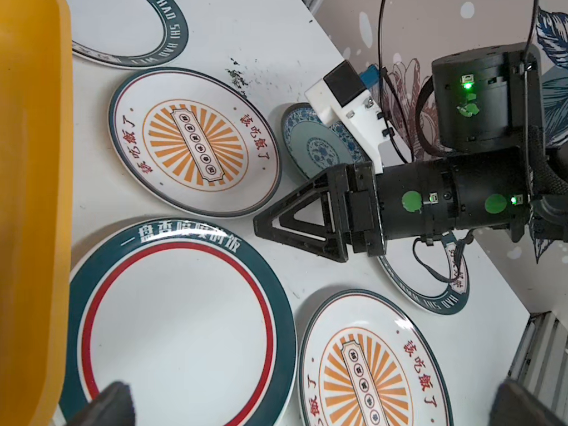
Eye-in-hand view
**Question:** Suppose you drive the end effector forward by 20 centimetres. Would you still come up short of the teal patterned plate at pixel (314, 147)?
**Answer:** yes

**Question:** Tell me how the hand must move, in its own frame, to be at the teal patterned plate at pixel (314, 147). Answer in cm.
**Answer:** In the end effector's frame, the offset from the fingertips to the teal patterned plate at pixel (314, 147) is 1.0 centimetres right, 9.9 centimetres down and 41.4 centimetres forward.

